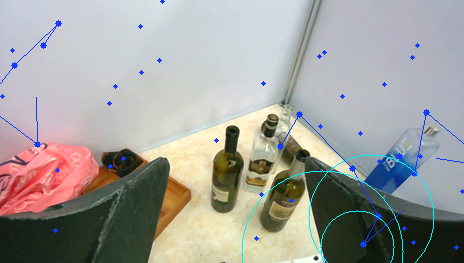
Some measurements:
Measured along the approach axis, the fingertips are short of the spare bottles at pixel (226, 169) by 20 cm.
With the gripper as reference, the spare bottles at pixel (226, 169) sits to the left.
